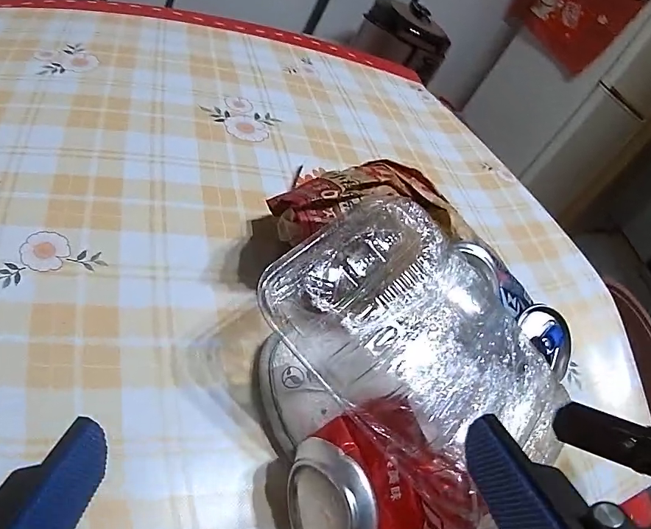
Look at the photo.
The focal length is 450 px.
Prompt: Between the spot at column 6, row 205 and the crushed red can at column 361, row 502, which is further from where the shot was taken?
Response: Looking at the crushed red can at column 361, row 502 and the spot at column 6, row 205, the one further back is the spot at column 6, row 205.

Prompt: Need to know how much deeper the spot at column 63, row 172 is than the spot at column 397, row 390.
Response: The offset in depth of the spot at column 63, row 172 relative to the spot at column 397, row 390 is 76 mm.

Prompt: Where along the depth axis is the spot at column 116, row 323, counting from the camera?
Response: The camera sees the spot at column 116, row 323 at a depth of 223 mm.

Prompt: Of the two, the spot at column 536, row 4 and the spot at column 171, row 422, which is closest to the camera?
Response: Looking at the spot at column 536, row 4 and the spot at column 171, row 422, what sits nearer the lens is the spot at column 171, row 422.

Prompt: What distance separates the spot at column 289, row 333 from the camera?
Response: The photo places the spot at column 289, row 333 at a depth of 198 mm.

